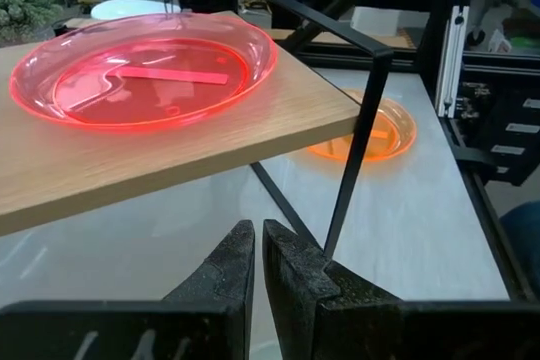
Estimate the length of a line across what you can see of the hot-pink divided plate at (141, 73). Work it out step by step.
Real size ≈ 15.0 cm
Opposite edges: (10, 85), (275, 60)
Size in pixels = √((275 - 10)² + (85 - 60)²) = 266 px
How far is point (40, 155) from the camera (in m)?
0.156
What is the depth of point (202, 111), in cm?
15.4
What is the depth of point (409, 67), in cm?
51.6
